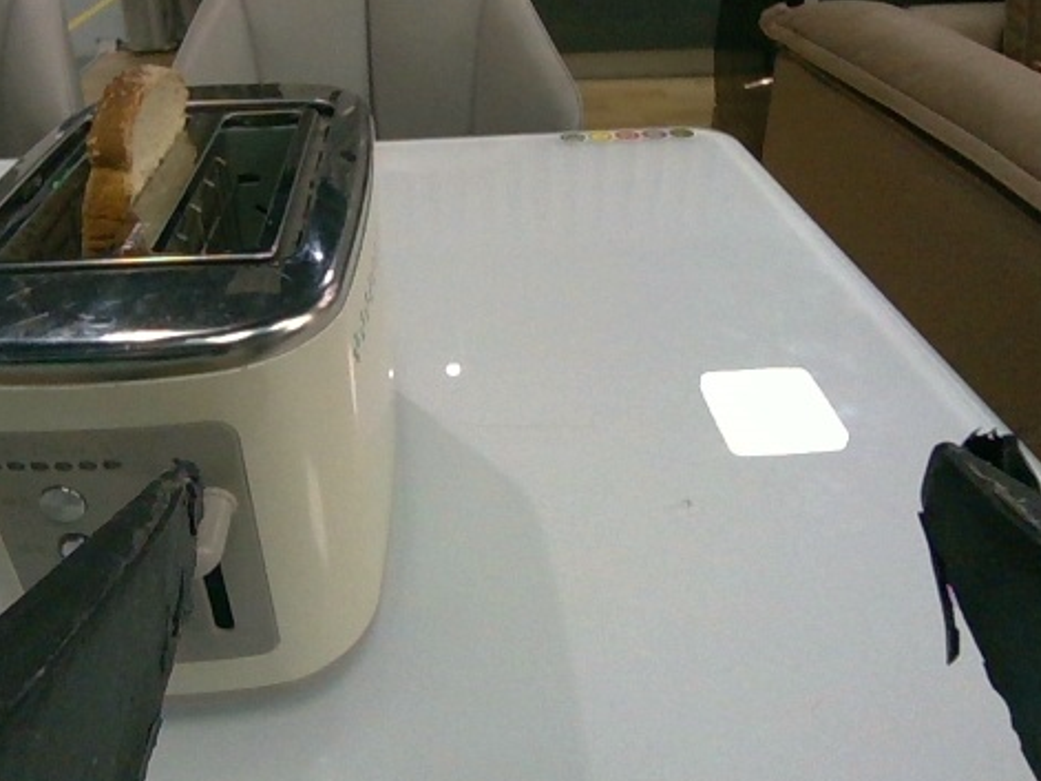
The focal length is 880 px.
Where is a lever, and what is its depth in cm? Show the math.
Location: (213, 560)
Opposite edges: (207, 575), (222, 490)
Apparent size = sqrt((222 - 207)**2 + (575 - 490)**2) = 86 px
Real size ~ 2.6 cm
Distance = focal length * real size / apparent size = 880 * 2.6 / 86 = 26.6 cm
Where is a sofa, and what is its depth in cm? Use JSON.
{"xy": [938, 133], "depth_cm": 124.4}
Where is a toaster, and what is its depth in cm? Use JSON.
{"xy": [153, 377], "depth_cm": 25.4}
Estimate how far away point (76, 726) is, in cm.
7.4
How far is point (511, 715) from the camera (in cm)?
35.5
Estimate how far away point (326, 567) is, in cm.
31.3
